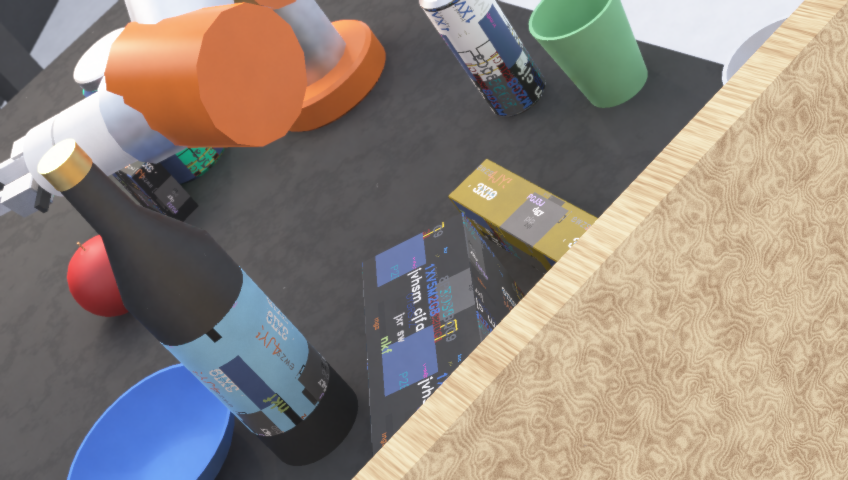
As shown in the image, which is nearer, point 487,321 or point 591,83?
point 487,321

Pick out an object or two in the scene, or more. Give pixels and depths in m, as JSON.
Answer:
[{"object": "bottle", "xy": [211, 316], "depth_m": 0.930}]

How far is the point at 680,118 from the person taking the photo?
106.7 cm

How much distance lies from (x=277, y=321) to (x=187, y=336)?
7.1 cm

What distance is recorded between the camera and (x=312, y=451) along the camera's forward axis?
1.015 metres

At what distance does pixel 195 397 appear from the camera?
3.693 feet

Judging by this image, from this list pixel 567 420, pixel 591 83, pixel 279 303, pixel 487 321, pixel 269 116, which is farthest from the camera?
pixel 279 303

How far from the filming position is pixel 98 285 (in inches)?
49.48

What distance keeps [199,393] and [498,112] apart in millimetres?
347

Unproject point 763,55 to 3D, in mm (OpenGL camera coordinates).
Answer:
(139, 75, -563)

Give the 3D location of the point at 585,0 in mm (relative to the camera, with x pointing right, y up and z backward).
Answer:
(132, 195, -1122)

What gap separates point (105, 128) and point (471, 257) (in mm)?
287

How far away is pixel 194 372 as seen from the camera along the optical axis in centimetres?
96.8

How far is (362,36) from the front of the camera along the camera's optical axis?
1.352 meters

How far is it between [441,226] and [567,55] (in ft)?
0.665

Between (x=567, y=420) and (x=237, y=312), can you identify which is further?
(x=237, y=312)

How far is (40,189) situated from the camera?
104.8 cm

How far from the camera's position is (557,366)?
53.4cm
